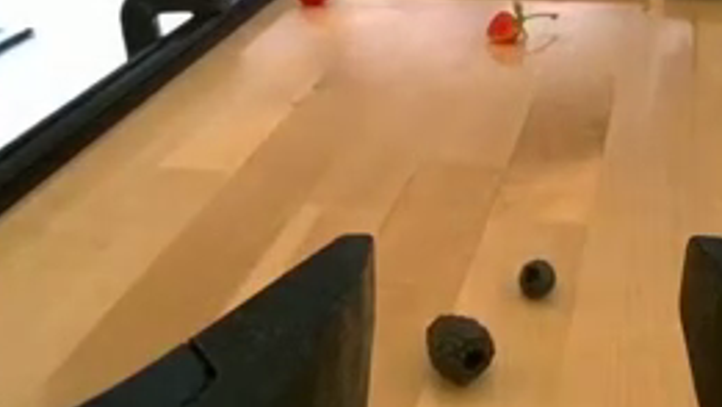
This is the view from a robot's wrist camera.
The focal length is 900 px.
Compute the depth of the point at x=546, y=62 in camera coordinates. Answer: 617 mm
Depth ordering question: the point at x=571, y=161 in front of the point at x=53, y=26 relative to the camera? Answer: Yes
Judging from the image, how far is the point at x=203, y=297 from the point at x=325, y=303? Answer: 333 mm
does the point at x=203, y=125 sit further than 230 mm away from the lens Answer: Yes
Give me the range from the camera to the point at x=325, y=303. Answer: 87 mm
